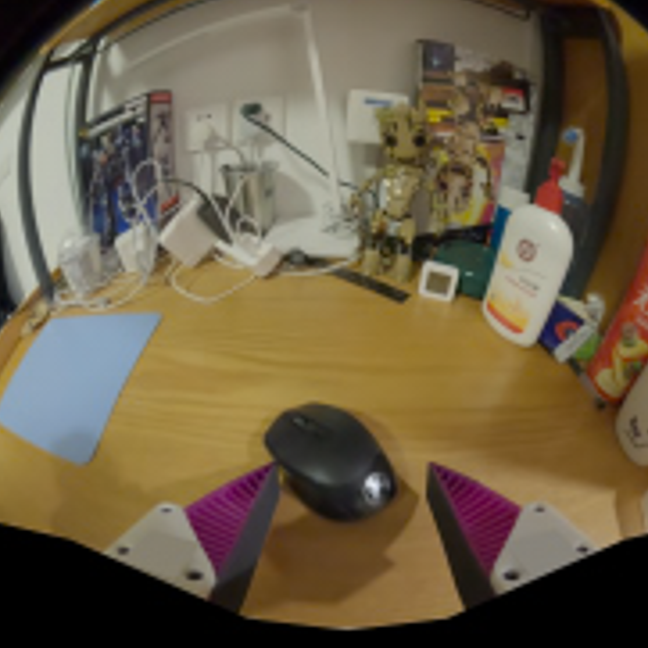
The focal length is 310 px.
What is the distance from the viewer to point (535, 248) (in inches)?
9.40

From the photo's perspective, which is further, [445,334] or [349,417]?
[445,334]

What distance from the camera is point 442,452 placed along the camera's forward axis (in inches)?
8.14

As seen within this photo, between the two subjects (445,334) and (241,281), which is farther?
(241,281)

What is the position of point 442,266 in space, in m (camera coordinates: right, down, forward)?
(0.138, -0.070, 0.348)

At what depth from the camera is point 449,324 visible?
32.8 centimetres

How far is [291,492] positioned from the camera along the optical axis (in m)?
0.188

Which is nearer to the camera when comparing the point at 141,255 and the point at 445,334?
the point at 445,334

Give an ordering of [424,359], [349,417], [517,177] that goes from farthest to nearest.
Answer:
[517,177] → [424,359] → [349,417]

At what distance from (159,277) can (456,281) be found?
417 millimetres

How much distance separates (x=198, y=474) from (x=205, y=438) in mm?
31

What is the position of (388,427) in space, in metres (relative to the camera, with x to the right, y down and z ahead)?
(0.049, 0.079, 0.228)

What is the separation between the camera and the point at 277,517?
17.3cm

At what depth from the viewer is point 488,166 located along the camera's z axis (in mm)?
387

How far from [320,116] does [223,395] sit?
371 mm

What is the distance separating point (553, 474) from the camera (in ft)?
0.578

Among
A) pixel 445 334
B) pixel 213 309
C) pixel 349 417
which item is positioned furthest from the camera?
pixel 213 309

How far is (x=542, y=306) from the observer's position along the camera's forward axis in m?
0.256

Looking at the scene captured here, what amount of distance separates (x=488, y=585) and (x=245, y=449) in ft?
0.635

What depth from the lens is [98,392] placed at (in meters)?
0.253

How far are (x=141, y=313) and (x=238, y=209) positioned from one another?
203mm

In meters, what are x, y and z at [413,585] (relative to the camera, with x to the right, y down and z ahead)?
(0.050, 0.155, 0.131)

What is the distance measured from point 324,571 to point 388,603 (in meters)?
0.045
